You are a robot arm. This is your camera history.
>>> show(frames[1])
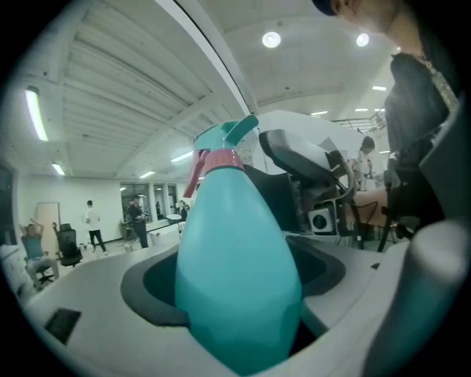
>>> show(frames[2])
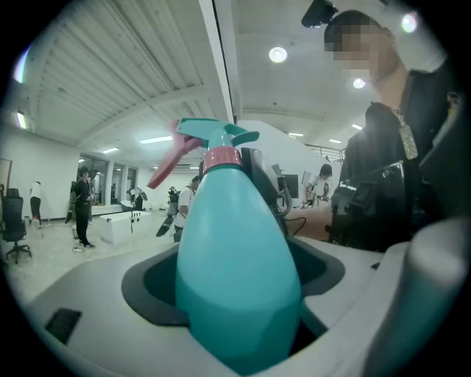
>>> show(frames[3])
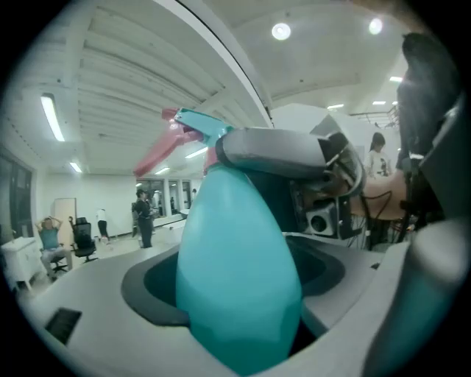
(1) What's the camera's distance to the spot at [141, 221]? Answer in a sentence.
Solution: The depth is 204.1 centimeters.
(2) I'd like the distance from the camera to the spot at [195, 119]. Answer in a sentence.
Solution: The spot at [195, 119] sits about 10.4 centimeters away.
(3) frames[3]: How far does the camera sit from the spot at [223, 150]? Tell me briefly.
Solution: 6.6 centimeters, roughly.
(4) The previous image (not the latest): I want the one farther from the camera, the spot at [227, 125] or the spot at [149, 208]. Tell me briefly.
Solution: The spot at [149, 208], by depth.
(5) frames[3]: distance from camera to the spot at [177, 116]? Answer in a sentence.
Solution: The spot at [177, 116] sits about 10.6 centimeters away.
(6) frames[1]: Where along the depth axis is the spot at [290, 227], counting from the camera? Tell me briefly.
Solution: Somewhere near 11.7 centimeters.
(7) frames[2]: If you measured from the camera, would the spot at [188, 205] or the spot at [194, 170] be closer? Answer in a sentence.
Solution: The spot at [188, 205] is nearer the lens.
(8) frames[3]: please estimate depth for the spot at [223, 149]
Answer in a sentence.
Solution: It's 6.7 centimeters away.
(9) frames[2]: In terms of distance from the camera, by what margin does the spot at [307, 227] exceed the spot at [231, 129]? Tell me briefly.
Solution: Approximately 5.8 centimeters.
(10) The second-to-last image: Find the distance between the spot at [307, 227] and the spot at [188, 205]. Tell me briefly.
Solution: About 136.5 centimeters.
